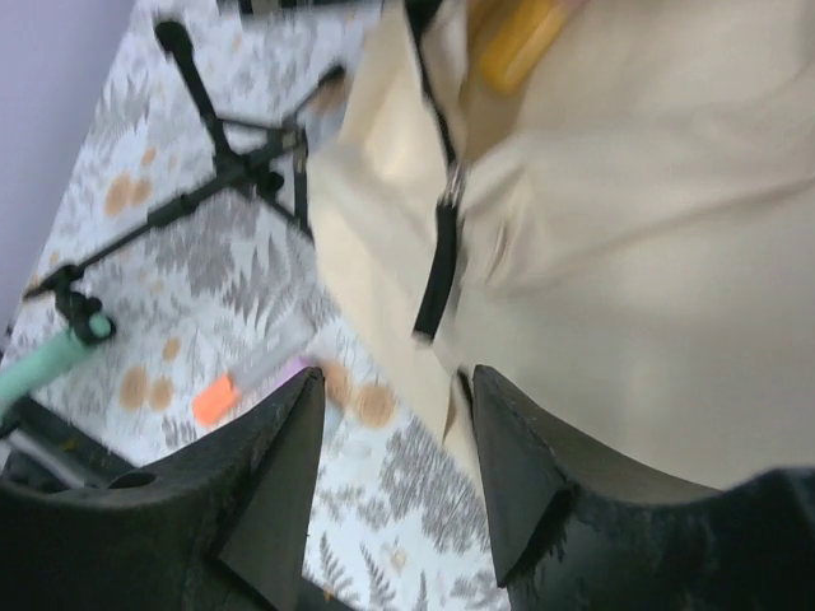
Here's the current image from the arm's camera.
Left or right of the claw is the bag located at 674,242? right
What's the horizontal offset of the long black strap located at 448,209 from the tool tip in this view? right: 1.7 centimetres
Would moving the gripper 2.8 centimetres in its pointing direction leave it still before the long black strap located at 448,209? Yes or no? yes
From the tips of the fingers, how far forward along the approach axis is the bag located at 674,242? 5.4 centimetres
